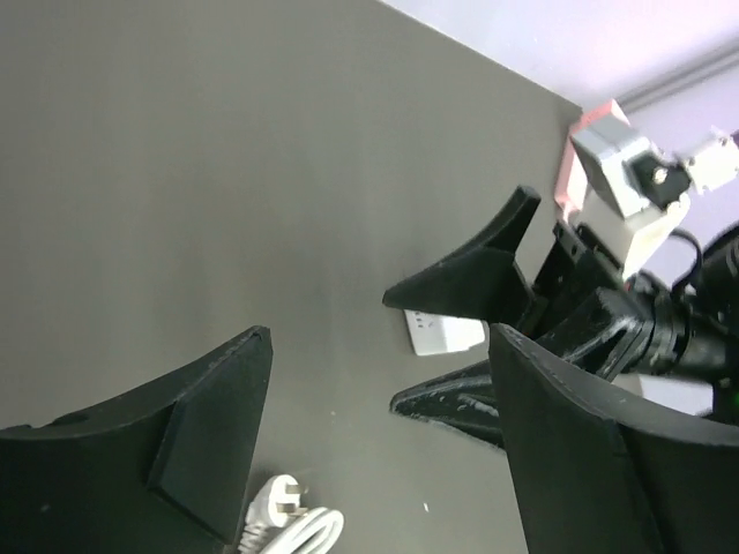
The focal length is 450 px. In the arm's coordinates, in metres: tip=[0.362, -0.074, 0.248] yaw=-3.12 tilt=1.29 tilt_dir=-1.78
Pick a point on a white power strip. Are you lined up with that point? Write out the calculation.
White power strip: at (434, 334)
Where the gripper would land if lowered straight down: (180, 388)
Error right in the image ≈ 0.222 m
Error up in the image ≈ 0.063 m
Image right, in the arm's axes = (cos(yaw), sin(yaw)) = (cos(-3.12), sin(-3.12)) = (-1.000, -0.022)
Image up, in the arm's axes = (-sin(yaw), cos(yaw)) = (0.022, -1.000)
Move = error right · image right + error up · image up = 0.222 · (-1.000, -0.022) + 0.063 · (0.022, -1.000) = (-0.221, -0.068) m
Target = tip + move = (0.362, -0.074) + (-0.221, -0.068) = (0.141, -0.142) m
Length of the move = √((-0.221)² + (-0.068)²) = 0.231 m
Lined up (within 0.02 m)? 0.231 ≥ 0.02, so no
